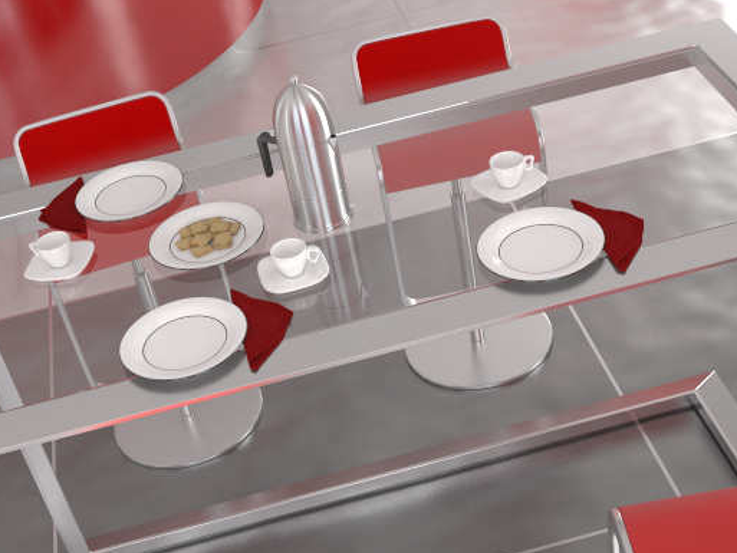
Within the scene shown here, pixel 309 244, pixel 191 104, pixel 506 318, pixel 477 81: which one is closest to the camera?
pixel 506 318

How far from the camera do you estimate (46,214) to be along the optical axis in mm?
2514

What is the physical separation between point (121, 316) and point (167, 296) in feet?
0.28

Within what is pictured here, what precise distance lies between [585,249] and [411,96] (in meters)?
0.68

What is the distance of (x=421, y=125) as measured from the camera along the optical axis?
2.56 m

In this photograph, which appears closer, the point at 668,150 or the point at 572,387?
the point at 668,150

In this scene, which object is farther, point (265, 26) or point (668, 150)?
point (265, 26)

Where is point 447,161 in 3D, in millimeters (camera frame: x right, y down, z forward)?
(150, -217, 2435)

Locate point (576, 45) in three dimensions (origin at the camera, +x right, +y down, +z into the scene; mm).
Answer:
(792, -876, 4903)

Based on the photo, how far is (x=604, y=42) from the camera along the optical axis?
16.0 ft

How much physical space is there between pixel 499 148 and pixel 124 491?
1.48 meters

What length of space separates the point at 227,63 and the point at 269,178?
2854 mm

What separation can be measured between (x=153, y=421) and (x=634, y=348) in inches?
52.4

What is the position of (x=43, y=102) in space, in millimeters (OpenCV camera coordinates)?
(-1168, -622, 4656)

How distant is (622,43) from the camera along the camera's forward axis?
2702mm

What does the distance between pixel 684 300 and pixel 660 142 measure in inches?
50.8

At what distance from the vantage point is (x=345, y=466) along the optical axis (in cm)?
325

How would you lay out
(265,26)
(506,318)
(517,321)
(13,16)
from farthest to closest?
(265,26) → (13,16) → (517,321) → (506,318)

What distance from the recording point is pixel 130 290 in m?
2.26

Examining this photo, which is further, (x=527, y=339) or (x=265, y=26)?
(x=265, y=26)

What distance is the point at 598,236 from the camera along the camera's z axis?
7.02 feet

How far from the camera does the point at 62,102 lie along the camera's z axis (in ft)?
15.4

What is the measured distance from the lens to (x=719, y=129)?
2.37 m
